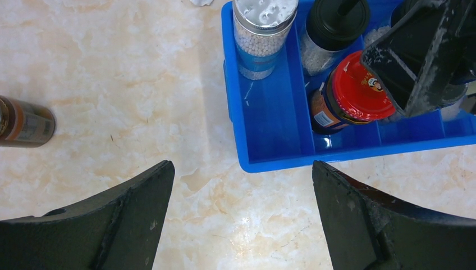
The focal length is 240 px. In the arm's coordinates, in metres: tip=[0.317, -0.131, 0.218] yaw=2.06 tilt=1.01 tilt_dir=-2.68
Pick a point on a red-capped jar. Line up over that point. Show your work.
Red-capped jar: at (351, 100)
Where the gripper would land: (237, 168)
Error right in the picture ≈ 0.099 m
Error up in the picture ≈ 0.058 m
Picture right, in the arm's axes = (cos(yaw), sin(yaw)) = (cos(2.06), sin(2.06)) = (-0.470, 0.883)
Picture up, in the arm's axes = (-sin(yaw), cos(yaw)) = (-0.883, -0.470)
Move = error right * picture right + error up * picture up = 0.099 * (-0.470, 0.883) + 0.058 * (-0.883, -0.470) = (-0.098, 0.060) m
Goal = tip + move = (0.317, -0.131) + (-0.098, 0.060) = (0.219, -0.071) m
Length of the move = sqrt((-0.098)^2 + 0.060^2) = 0.115 m
Lined up before moving (within 0.02 m)? 0.115 >= 0.02, so no
